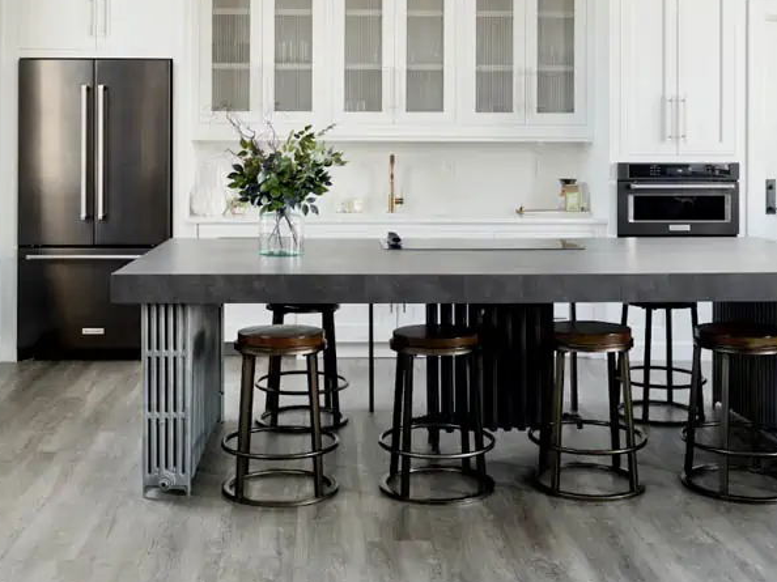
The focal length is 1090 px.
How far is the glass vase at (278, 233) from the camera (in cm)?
409.0
